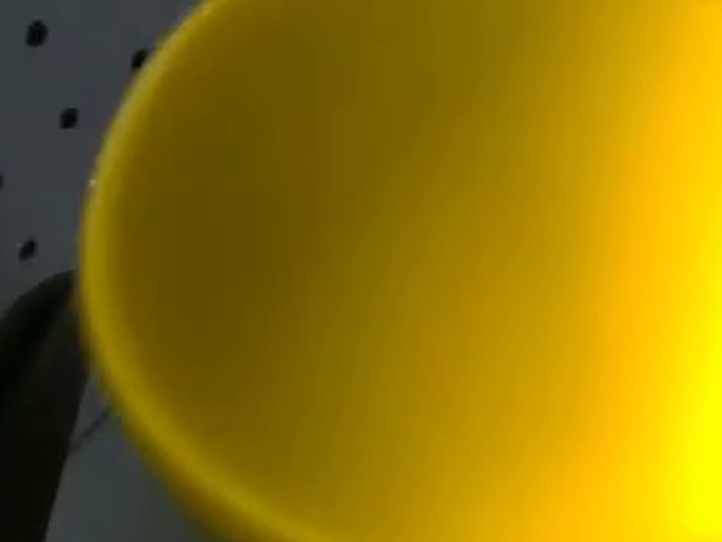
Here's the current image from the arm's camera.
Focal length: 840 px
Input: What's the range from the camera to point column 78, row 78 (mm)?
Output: about 224 mm
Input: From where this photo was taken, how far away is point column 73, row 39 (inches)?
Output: about 8.6 in
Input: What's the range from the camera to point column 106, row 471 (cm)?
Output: about 27.1 cm
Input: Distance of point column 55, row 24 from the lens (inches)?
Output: about 8.4 in
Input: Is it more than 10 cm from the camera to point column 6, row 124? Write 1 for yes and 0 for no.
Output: 1
